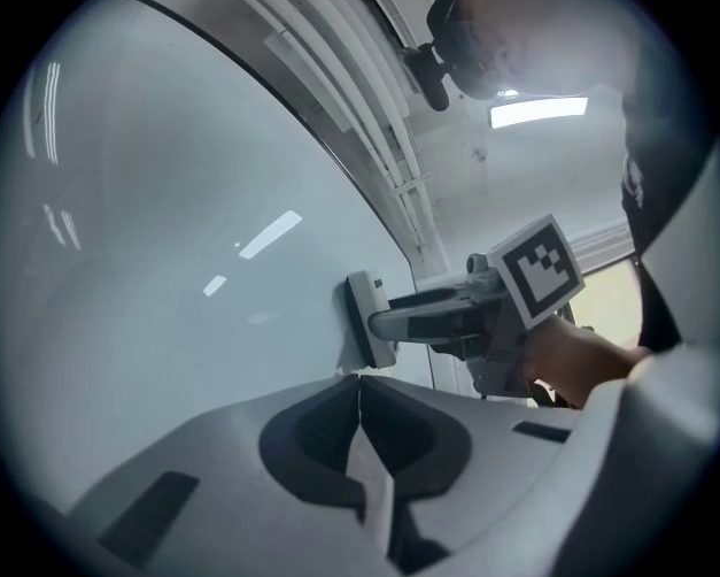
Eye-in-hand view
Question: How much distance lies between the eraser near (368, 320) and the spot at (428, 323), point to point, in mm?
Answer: approximately 62 mm

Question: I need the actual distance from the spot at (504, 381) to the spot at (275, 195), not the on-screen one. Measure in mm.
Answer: approximately 278 mm

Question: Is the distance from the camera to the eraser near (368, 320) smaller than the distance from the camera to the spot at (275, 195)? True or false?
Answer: false

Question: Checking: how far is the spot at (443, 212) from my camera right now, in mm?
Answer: approximately 2356 mm

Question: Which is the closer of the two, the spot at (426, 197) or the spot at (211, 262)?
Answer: the spot at (211, 262)

